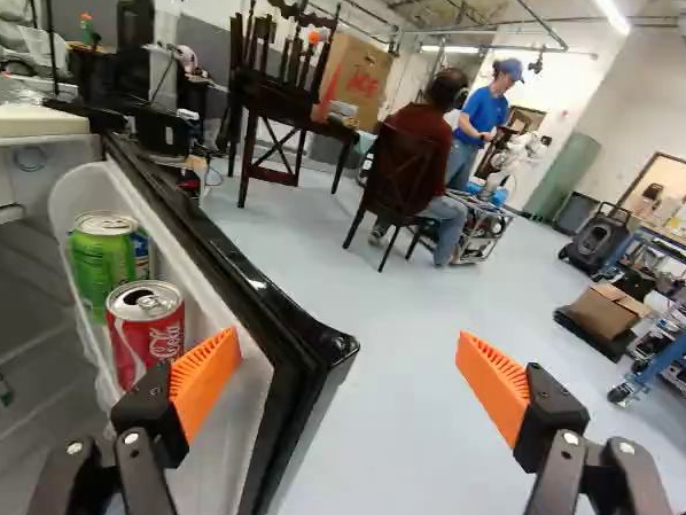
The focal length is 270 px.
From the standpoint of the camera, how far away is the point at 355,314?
1463mm

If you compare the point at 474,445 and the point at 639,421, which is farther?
the point at 639,421

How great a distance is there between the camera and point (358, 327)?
1382mm

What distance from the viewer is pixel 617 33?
4400 millimetres

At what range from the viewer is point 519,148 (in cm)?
221.6

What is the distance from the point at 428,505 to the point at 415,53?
24.746 feet

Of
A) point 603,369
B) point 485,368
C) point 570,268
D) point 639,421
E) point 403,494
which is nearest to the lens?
point 485,368

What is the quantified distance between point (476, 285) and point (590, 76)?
17.617ft

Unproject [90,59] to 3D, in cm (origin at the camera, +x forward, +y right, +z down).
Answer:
(195.5, -174.1, -136.6)

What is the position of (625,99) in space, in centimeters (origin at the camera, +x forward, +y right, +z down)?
(486.2, 517.5, -290.5)

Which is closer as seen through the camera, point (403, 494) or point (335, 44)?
point (403, 494)

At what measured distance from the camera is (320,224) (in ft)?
7.793

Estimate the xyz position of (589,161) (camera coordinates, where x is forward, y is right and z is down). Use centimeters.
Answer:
(545.9, 500.1, -195.7)

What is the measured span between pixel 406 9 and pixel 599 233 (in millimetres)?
6064

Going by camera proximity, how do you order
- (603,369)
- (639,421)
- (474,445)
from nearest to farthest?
(474,445), (639,421), (603,369)

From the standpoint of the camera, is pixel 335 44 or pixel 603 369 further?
pixel 335 44

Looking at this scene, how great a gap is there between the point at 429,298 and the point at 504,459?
3.287 ft

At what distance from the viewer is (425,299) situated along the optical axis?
71.62 inches

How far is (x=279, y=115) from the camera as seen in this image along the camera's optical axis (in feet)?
6.474

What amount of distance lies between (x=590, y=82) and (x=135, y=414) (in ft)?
23.753

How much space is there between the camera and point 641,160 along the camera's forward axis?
15.919 ft

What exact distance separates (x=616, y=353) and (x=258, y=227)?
284.2 centimetres

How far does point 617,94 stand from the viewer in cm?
483.9
